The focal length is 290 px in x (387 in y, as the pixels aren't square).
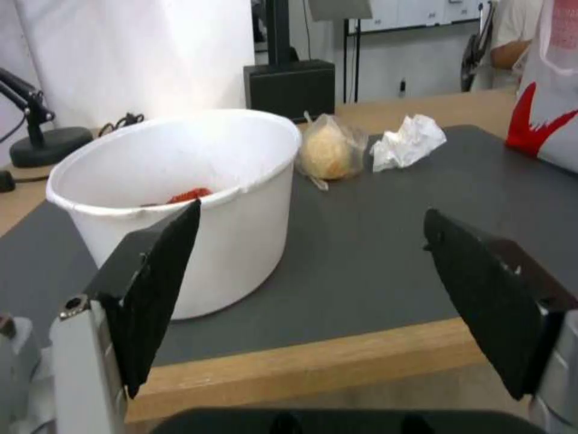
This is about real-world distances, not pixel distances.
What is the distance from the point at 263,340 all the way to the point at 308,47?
280.1 cm

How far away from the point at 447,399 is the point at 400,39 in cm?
331.0

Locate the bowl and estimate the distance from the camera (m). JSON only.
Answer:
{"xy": [181, 181], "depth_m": 0.387}

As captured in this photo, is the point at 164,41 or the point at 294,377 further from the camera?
the point at 164,41

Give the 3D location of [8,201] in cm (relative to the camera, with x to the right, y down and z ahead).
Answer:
(-43.6, -2.0, 44.8)

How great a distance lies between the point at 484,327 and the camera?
0.298 ft

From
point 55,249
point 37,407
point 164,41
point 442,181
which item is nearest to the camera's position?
point 37,407

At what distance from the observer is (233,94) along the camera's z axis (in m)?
0.78

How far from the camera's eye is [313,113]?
2.205ft

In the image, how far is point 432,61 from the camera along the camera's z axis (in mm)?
3119

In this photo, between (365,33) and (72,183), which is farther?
(365,33)

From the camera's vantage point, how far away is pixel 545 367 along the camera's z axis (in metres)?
0.07

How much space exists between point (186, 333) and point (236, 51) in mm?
641

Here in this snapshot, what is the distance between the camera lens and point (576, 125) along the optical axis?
36.6 centimetres

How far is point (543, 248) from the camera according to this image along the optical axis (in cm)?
28.5

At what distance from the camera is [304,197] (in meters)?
0.40

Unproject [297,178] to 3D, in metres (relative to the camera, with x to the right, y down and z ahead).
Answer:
(0.014, -0.046, 0.444)

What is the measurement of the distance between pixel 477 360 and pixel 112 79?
85.7 cm
